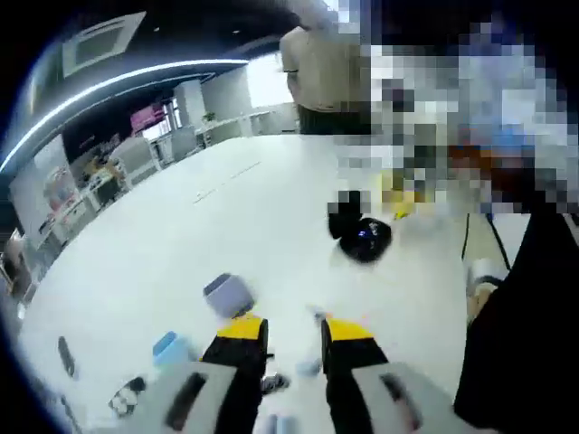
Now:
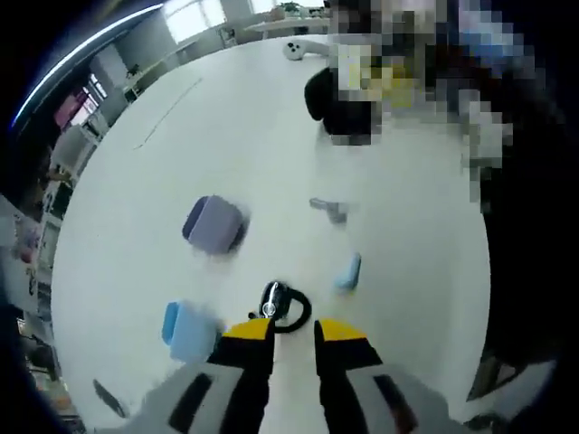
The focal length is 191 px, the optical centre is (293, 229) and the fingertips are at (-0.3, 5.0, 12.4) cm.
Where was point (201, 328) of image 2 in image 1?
[186, 358]
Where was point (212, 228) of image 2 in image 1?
[225, 298]
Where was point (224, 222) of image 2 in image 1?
[236, 298]
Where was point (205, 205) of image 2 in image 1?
[226, 281]
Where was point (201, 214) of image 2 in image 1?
[221, 285]
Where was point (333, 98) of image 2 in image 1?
[359, 212]
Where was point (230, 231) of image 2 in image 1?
[238, 305]
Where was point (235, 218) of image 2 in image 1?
[245, 298]
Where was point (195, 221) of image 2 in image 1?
[215, 288]
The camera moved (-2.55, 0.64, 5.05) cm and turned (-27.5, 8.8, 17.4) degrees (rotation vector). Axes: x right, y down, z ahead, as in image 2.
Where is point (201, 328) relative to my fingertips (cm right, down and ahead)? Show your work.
Same point in image 1: (186, 358)
Lens distortion: too large to triangulate
Depth: about 13.1 cm
Right of the camera: about -7.7 cm
Down from the camera: about 8.3 cm
From the fingertips = (right, down, depth) - fingertips = (-7.7, 8.3, 13.1) - (-0.3, 5.0, 12.4) = (-7.4, 3.3, 0.7) cm
Between the fingers? no
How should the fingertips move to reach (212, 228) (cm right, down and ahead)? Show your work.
Same point in image 1: (225, 298)
Lens distortion: small
With the camera's turn undone = (225, 298) rotated by (27.5, -8.8, -17.4) degrees = (207, 227)
Shift in x = 207 - 212 = -5 px, too small to triangulate
Depth: about 14.9 cm
Right of the camera: about -6.8 cm
Down from the camera: about -0.1 cm
From the fingertips = (right, down, depth) - fingertips = (-6.8, -0.1, 14.9) - (-0.3, 5.0, 12.4) = (-6.5, -5.1, 2.5) cm
Between the fingers? no
